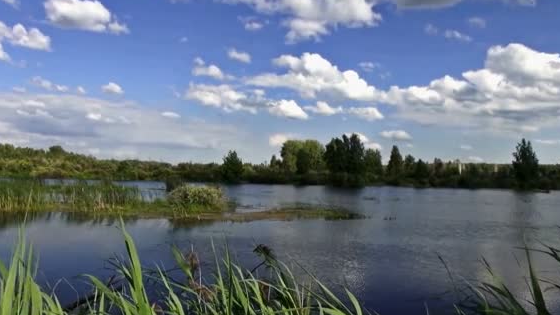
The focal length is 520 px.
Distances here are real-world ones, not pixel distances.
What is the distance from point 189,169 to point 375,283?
63.4 meters

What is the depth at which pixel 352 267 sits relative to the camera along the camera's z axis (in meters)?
11.5

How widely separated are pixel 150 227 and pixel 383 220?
9637 millimetres

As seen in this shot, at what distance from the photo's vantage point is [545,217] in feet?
80.5

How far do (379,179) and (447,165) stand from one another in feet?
40.7

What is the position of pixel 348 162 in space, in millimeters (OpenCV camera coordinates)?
(9568, 702, 72722)

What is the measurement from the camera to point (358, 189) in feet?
184

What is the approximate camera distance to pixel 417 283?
1022cm

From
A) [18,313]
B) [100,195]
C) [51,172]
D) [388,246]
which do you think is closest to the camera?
[18,313]

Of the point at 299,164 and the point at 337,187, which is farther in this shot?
the point at 299,164

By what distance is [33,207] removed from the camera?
23131mm

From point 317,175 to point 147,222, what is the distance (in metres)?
50.6

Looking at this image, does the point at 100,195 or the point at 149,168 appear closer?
the point at 100,195

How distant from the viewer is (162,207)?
79.1 feet

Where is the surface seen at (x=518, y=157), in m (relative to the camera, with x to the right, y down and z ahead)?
(30.04, 0.00, 65.40)

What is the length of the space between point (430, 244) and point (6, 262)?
1121cm

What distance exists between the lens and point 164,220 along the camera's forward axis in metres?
20.8

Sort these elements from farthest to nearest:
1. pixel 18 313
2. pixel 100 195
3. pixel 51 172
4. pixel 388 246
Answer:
pixel 51 172
pixel 100 195
pixel 388 246
pixel 18 313

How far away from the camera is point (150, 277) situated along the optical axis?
9.47 feet

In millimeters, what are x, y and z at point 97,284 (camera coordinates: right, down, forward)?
(-631, 440, 1810)

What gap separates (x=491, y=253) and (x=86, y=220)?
47.4 feet

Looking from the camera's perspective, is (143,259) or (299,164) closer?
(143,259)

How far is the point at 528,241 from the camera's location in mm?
15982
